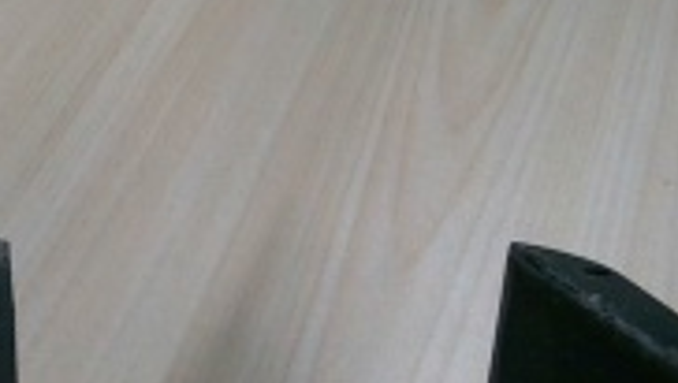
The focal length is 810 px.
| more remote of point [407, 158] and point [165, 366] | Point [407, 158] |
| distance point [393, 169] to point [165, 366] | 3 inches |
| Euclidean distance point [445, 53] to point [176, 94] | 3 inches |
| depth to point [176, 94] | 7 inches |
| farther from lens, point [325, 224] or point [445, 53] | Point [445, 53] |
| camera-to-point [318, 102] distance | 8 inches |
